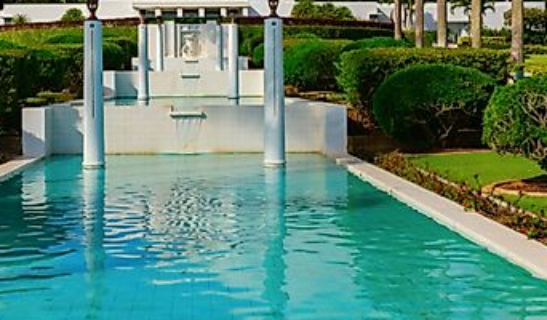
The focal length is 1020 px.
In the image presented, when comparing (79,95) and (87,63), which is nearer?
(87,63)

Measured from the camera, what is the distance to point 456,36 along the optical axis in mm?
73636

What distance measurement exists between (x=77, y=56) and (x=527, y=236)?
27616 mm

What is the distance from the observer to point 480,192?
1449 cm

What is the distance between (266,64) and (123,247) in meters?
9.75

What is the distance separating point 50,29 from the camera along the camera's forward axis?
189 ft

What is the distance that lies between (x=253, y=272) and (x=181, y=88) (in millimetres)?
28892

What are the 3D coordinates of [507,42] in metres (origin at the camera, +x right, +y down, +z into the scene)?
(14.82, -7.51, 65.91)

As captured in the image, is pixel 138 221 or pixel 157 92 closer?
pixel 138 221

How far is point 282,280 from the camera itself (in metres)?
9.31

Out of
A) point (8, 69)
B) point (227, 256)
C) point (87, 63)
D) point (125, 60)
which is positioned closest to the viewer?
point (227, 256)

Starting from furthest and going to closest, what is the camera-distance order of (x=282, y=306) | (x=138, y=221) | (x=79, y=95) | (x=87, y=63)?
(x=79, y=95) → (x=87, y=63) → (x=138, y=221) → (x=282, y=306)

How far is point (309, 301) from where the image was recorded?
850 cm

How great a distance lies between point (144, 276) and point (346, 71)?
17424mm

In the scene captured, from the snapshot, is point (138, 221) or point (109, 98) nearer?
point (138, 221)

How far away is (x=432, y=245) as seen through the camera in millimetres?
11165

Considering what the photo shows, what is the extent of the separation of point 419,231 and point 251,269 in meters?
2.99

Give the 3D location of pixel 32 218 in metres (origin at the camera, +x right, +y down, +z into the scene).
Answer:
(-3.07, 0.75, 12.97)

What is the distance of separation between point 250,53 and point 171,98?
14018 millimetres

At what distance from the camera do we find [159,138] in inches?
878

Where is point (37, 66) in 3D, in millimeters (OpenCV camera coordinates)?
(-6278, -2474, 26756)

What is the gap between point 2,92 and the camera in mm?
23311

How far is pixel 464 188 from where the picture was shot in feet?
48.8
